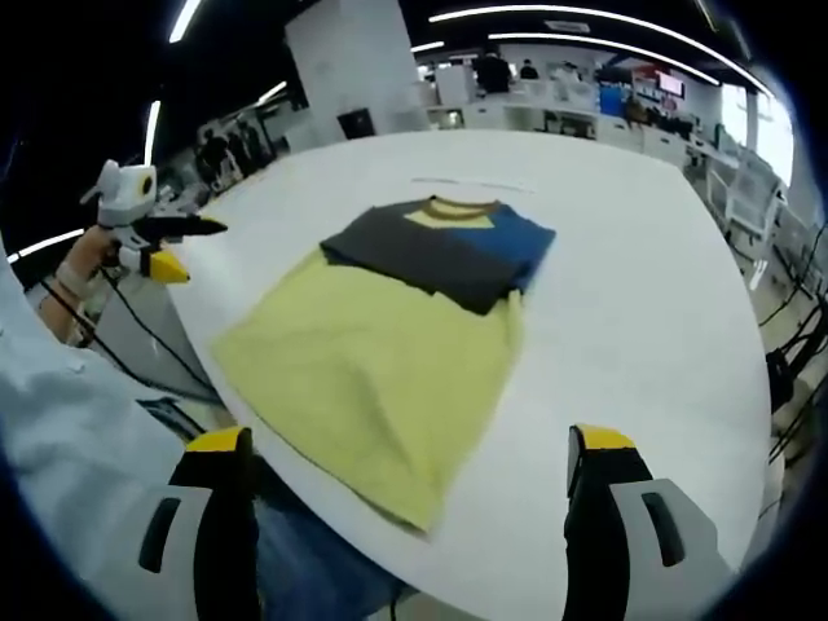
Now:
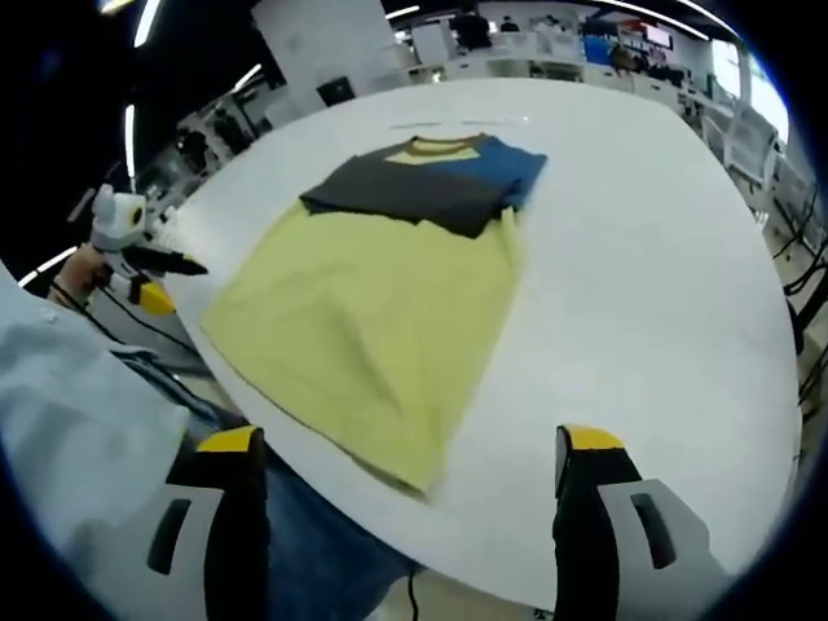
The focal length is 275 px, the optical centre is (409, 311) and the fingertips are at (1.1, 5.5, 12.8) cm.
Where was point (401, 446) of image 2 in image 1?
[406, 493]
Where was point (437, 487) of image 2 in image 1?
[437, 527]
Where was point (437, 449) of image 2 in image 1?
[439, 496]
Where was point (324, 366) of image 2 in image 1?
[337, 418]
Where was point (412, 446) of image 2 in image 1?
[415, 492]
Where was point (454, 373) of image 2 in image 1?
[455, 436]
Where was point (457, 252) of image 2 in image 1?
[465, 329]
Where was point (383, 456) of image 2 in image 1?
[389, 498]
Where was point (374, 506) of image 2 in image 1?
[379, 539]
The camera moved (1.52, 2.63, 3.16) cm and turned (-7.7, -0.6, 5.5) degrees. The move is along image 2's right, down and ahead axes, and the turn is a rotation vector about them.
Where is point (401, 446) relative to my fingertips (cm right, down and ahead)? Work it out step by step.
Match in image 1: (406, 493)
Lens distortion: too large to triangulate
Estimated depth ~ 14.7 cm
Right of the camera ~ -0.4 cm
Down from the camera ~ 7.9 cm
Offset = (right, down, depth) - fingertips = (-0.4, 7.9, 14.7) - (1.1, 5.5, 12.8) = (-1.5, 2.4, 1.9) cm
Would the fingertips close on that exact spot? no
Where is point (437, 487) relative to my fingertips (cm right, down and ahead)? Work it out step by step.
Match in image 1: (437, 527)
Lens distortion: too large to triangulate
Estimated depth ~ 13.3 cm
Right of the camera ~ 1.6 cm
Down from the camera ~ 10.0 cm
Offset = (right, down, depth) - fingertips = (1.6, 10.0, 13.3) - (1.1, 5.5, 12.8) = (0.5, 4.5, 0.5) cm
Would the fingertips close on that exact spot? no
